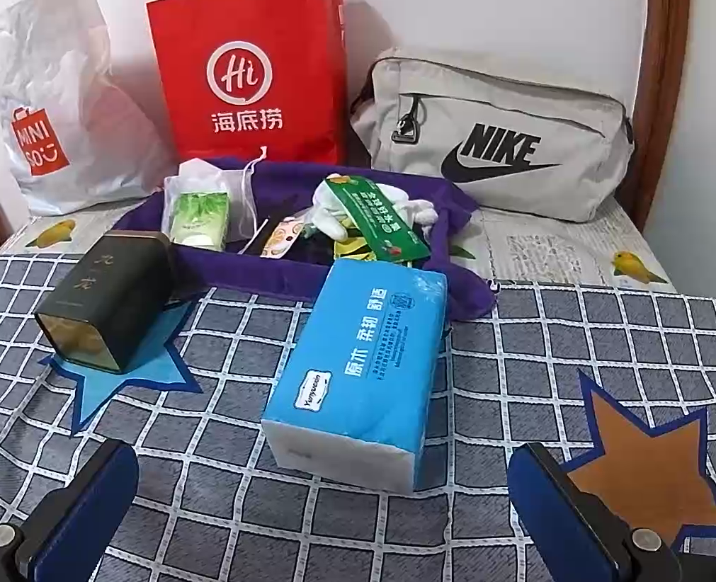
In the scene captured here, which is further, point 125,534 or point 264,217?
point 264,217

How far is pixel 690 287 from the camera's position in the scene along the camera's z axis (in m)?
0.518

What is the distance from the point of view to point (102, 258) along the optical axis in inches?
13.23

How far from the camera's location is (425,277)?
1.038 feet

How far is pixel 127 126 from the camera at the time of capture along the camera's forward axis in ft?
1.622

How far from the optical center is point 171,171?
58.1 centimetres

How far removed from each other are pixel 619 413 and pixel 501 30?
53.3 cm

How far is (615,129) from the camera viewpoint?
1.534 ft

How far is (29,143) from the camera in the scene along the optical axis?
0.435 meters

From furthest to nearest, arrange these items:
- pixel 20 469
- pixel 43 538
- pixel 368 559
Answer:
1. pixel 20 469
2. pixel 368 559
3. pixel 43 538

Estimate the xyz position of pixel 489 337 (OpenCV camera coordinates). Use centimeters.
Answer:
(10.8, 3.7, 34.5)

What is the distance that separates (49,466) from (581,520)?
1.081 feet

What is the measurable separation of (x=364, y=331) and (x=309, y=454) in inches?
3.26

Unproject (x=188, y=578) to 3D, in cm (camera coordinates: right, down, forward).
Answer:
(-9.6, 16.6, 19.9)

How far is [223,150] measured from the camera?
0.545 metres

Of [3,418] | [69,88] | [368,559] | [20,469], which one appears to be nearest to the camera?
[368,559]

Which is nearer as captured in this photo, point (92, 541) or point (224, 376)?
point (92, 541)

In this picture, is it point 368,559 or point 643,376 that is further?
point 643,376

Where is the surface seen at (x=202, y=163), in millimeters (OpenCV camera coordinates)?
(-177, -150, 468)

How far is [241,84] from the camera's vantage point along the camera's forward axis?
483mm

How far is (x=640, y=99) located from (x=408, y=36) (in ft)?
1.284

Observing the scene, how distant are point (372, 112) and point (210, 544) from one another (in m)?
0.502

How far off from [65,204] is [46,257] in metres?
0.149
